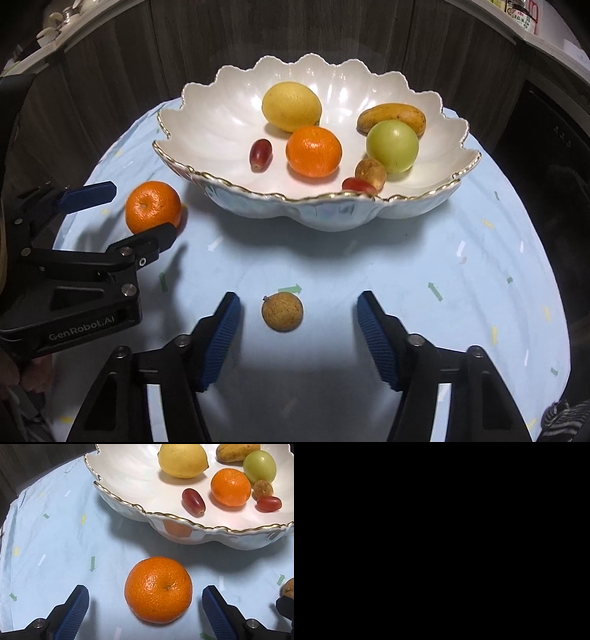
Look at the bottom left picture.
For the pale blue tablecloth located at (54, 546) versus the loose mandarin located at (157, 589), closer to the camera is the loose mandarin.
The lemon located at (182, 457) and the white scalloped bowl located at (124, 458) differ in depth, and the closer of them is the lemon.
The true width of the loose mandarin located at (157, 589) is 46 mm.
